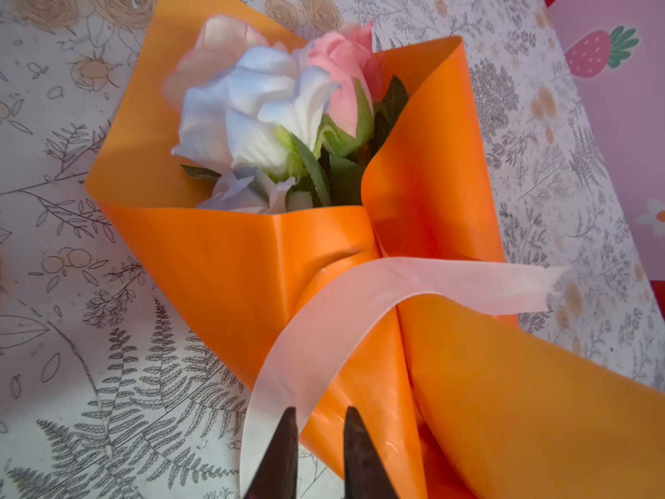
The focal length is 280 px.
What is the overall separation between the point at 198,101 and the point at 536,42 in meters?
0.541

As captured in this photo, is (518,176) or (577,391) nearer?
(577,391)

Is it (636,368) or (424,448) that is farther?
(636,368)

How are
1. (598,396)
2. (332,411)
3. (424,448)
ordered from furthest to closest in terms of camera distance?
(424,448) → (332,411) → (598,396)

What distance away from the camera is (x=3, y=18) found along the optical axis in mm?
143

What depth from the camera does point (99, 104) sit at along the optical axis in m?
0.155

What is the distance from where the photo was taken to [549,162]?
395mm

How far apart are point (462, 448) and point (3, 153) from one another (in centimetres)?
27.4

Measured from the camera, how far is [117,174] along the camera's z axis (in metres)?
0.146

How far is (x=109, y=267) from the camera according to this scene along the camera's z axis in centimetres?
14.3

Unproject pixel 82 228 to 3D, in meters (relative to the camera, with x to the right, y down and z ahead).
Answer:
(-0.131, -0.011, 0.141)

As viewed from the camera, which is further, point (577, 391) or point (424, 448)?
point (424, 448)

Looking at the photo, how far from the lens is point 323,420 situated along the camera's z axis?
11.2cm

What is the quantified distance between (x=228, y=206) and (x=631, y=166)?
0.692 m

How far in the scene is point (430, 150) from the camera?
0.144 metres

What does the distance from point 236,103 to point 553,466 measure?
0.186 m

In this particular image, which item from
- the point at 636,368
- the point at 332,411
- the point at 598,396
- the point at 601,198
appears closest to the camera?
the point at 598,396

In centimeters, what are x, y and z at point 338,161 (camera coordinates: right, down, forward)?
(0.3, -5.1, 17.8)

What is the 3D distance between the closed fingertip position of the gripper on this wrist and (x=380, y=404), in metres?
0.043

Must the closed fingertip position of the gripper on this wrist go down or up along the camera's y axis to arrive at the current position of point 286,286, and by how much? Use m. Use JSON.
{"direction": "up", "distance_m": 0.042}

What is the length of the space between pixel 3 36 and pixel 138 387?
18.4 centimetres

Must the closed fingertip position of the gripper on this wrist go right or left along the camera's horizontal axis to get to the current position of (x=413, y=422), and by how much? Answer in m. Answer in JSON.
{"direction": "right", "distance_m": 0.044}

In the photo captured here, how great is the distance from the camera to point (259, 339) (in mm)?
107

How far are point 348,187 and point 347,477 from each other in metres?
0.142

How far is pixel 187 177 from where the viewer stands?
0.165 m

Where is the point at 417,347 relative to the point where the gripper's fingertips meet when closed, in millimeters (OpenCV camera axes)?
(47, -8, 48)

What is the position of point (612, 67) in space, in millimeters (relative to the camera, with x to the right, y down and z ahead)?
(464, -283, 497)
